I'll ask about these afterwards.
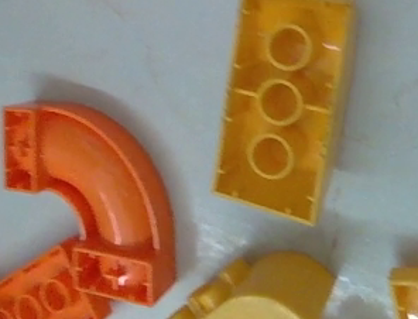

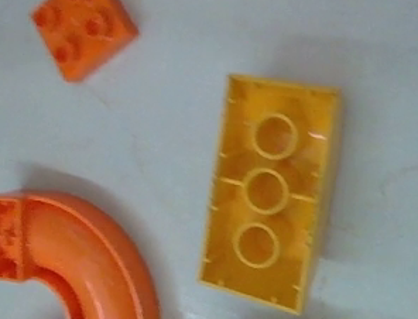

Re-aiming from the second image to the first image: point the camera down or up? Down.
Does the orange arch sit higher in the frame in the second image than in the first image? No.
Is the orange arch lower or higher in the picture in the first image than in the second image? Higher.
